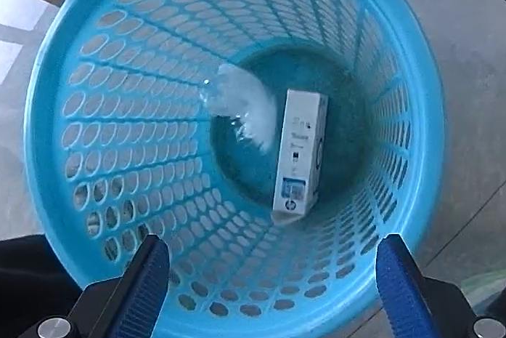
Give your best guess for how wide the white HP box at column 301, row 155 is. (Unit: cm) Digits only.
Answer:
4.1
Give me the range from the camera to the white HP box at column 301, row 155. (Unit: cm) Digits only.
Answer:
41.2
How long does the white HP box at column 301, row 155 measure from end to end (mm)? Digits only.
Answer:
122
